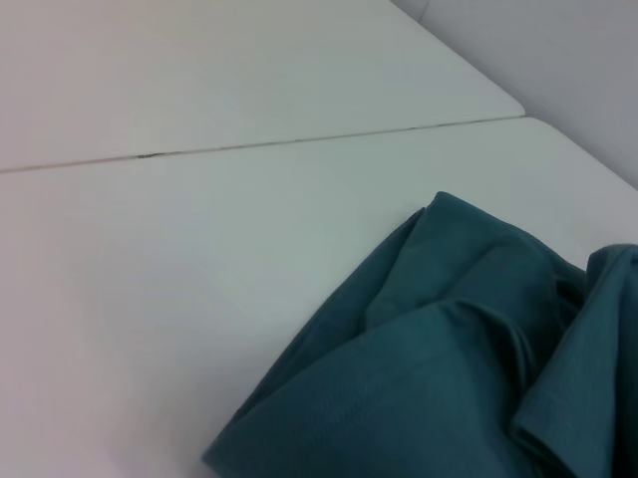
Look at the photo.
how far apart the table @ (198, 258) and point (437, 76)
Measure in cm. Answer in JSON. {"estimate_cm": 42.3}
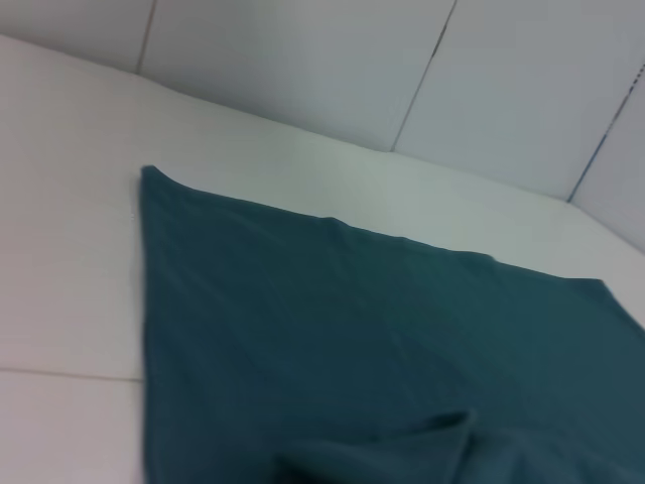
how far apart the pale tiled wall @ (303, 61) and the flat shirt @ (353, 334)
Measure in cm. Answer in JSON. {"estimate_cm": 54.6}
